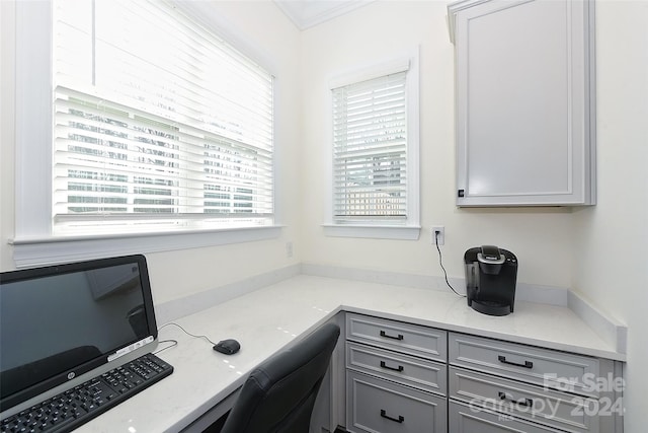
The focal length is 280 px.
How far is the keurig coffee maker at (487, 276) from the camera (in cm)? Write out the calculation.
Endpoints: (490, 245), (490, 315)
Real size ≈ 36.7 cm
Apparent size = 315 - 245 = 70 px
Distance from the camera = focal length · real size / apparent size = 280 · 36.7 / 70 = 146.8 cm
